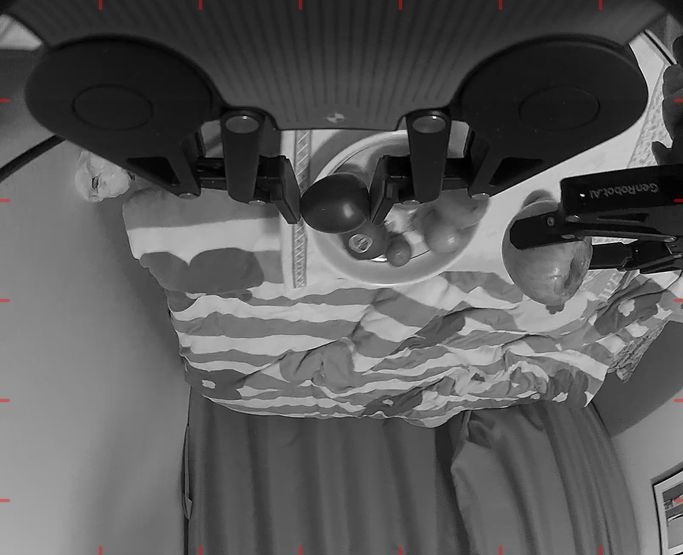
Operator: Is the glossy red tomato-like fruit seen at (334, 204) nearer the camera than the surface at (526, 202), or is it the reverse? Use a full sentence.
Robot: The glossy red tomato-like fruit seen at (334, 204) and the surface at (526, 202) differ in depth, and the closer of them is the glossy red tomato-like fruit seen at (334, 204).
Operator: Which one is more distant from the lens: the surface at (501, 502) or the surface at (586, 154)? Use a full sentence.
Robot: In this photo, of the surface at (501, 502) and the surface at (586, 154), the more distant one is the surface at (501, 502).
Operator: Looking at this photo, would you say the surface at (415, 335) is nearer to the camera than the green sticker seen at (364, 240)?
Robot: nope
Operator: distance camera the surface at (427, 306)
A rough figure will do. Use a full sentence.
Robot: In this image, the depth of the surface at (427, 306) is roughly 0.70m.
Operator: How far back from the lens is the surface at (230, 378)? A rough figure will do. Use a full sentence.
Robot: The camera is separated from the surface at (230, 378) by 0.95m.
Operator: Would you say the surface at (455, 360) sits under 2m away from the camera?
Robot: yep
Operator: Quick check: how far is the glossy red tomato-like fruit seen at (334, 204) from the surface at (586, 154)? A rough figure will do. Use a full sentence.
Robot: The straight-line distance between the glossy red tomato-like fruit seen at (334, 204) and the surface at (586, 154) is 0.39m.
